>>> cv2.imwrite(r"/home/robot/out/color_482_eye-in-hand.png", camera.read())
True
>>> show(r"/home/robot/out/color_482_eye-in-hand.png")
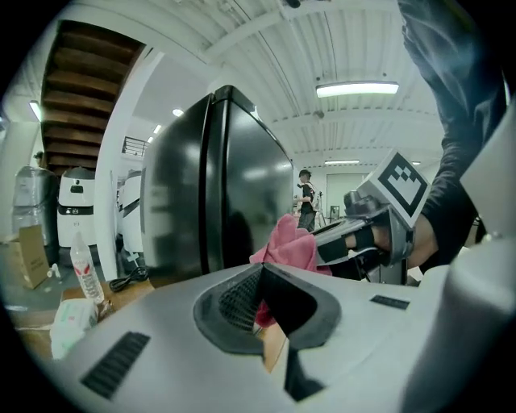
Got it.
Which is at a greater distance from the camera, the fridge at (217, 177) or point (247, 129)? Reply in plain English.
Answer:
Point (247, 129), by depth.
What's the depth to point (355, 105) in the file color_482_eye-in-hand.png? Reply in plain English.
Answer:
Maybe 157.1 centimetres.
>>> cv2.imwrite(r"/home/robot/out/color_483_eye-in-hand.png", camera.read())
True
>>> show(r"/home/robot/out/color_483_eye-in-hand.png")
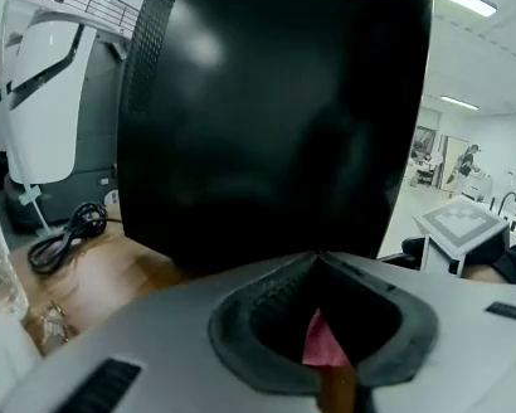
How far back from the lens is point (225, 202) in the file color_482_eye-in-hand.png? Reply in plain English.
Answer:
Roughly 14.4 centimetres.
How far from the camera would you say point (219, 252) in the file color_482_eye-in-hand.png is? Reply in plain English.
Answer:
Roughly 13.9 centimetres from the viewpoint.
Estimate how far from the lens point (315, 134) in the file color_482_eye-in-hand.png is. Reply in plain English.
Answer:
Around 289.7 centimetres.
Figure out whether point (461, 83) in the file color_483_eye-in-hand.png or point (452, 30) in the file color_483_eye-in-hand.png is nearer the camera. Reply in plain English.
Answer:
Point (452, 30) in the file color_483_eye-in-hand.png is closer.
